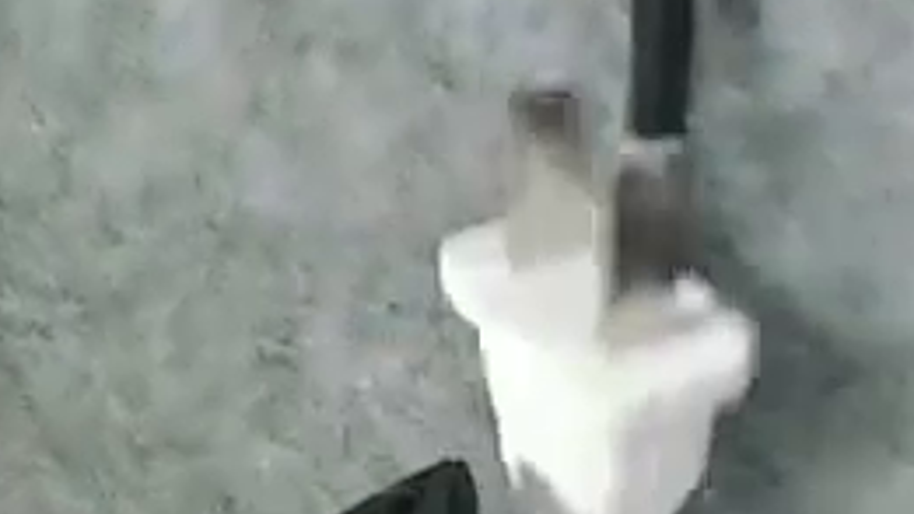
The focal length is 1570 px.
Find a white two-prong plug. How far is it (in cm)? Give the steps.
Location: (618, 361)
Edges: (496, 416), (755, 330)
Apparent span = sqrt((755 - 496)**2 + (416 - 330)**2) = 273 px
True span ~ 2.0 cm
Depth = focal length * true span / apparent span = 1570 * 2.0 / 273 = 11.5 cm
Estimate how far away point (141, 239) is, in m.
0.16
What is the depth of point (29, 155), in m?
0.16
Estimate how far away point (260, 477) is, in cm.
16.3
